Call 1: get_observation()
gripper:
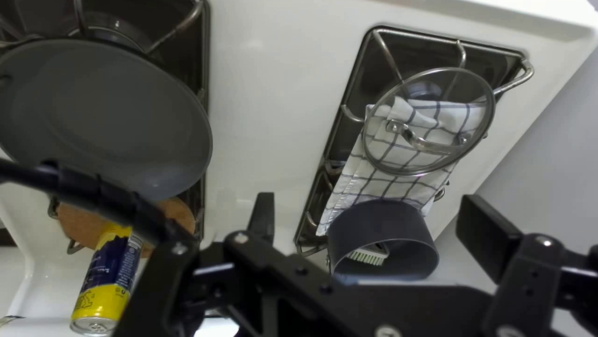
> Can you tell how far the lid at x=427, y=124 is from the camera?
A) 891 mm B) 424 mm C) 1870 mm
B)
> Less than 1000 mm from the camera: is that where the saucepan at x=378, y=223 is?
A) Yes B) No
A)
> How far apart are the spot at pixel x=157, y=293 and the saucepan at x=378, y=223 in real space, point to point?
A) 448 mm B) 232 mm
A)
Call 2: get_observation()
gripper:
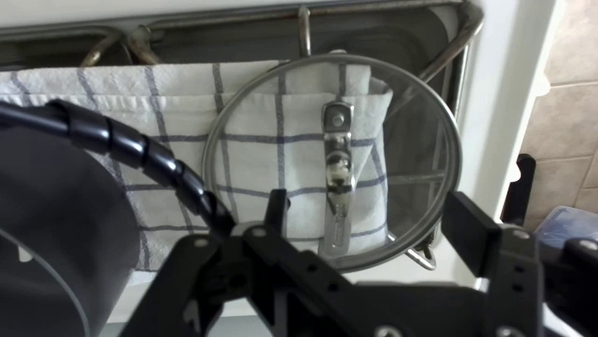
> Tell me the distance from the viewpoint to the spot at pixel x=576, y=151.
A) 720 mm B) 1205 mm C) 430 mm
B)
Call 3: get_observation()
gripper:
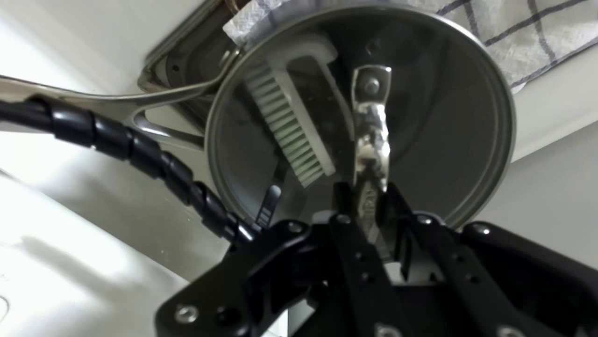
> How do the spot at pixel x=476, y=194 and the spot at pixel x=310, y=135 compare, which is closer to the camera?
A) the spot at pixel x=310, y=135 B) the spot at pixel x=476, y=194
B)
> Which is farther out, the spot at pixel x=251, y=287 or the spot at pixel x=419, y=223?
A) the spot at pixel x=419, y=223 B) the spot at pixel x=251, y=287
A)
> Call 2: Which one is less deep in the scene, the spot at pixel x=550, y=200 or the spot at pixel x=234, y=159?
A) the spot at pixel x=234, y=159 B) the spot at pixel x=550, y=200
A)
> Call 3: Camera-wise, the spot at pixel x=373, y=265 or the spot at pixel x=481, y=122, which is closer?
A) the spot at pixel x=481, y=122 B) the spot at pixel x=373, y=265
B)
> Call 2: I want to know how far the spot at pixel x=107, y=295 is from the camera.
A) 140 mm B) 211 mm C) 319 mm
B)
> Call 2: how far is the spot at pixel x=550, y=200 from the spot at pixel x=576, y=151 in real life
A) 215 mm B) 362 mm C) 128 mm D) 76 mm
A)
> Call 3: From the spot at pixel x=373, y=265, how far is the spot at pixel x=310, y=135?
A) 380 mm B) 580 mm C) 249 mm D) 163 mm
D)
